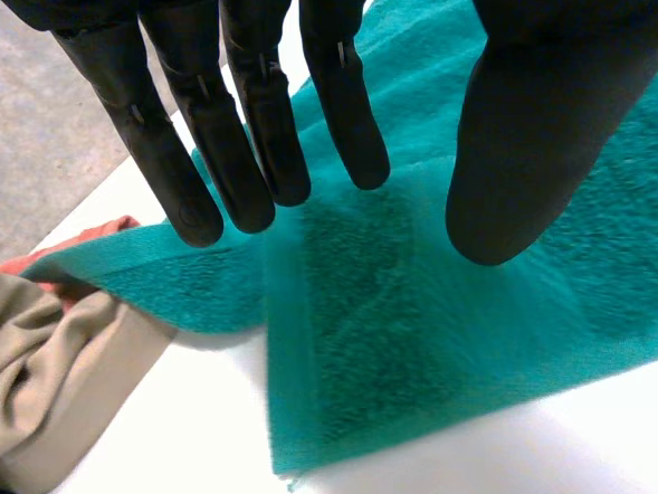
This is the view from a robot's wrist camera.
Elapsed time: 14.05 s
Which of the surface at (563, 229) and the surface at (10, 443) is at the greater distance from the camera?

the surface at (10, 443)

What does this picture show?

Black gripper fingers hover over a teal towel spread on a white surface, with beige and reddish cloth at the left and a grey floor beyond.

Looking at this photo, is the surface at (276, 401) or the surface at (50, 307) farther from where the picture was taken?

the surface at (50, 307)

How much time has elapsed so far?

14.05 s

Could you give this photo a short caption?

A black robotic hand reaches over a teal towel on a white surface.

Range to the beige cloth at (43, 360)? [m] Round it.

0.19m

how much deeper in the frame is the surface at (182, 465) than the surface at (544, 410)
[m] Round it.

0.05m

